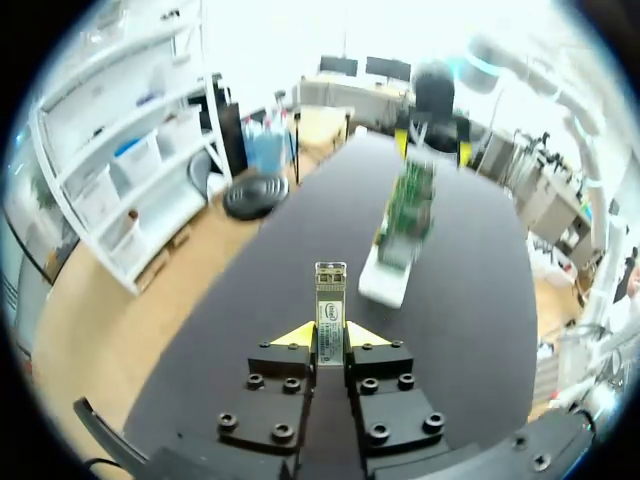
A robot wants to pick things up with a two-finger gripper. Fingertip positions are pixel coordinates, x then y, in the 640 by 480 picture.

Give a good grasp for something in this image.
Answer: [[377, 216], [436, 242]]

